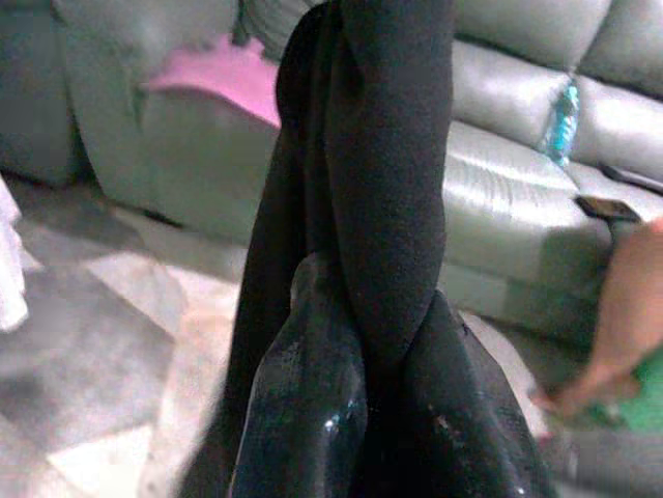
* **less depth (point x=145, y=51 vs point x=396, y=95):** Point x=396, y=95.
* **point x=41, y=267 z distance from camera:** 96.6 cm.
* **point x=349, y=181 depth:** 6.5 cm.
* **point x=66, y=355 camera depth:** 85.2 cm.
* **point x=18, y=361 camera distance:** 81.9 cm.
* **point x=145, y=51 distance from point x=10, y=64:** 32.3 cm.
